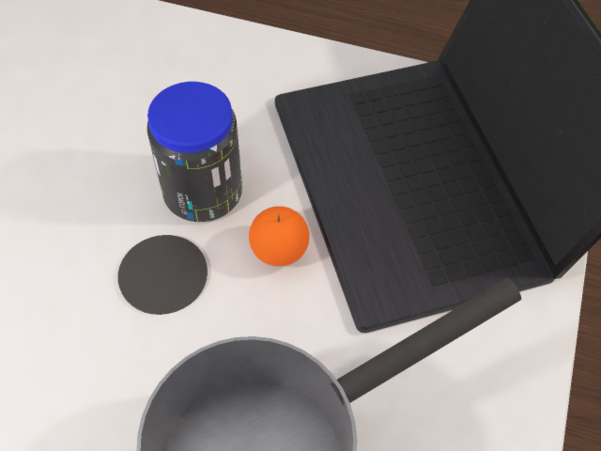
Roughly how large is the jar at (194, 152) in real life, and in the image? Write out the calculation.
Physical size ≈ 14.8 cm
Endpoints: (186, 81), (203, 221)
Size in pixels = √((203 − 186)² + (221 − 81)²) = 141 px
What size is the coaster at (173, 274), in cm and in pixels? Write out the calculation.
Physical size ≈ 9.0 cm
Endpoints: (117, 274), (207, 274)
Size in pixels = 207 − 117 = 90 px
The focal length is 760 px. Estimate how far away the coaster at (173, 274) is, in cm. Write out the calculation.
Distance from the camera = focal length × physical size / size in pixels = 760 × 9.0 / 90 = 76.0 cm
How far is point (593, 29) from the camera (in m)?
0.69
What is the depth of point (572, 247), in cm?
73.8
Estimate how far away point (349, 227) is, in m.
0.79
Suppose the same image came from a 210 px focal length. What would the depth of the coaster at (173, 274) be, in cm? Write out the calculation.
Distance from the camera = focal length × physical size / size in pixels = 210 × 9.0 / 90 = 21.0 cm
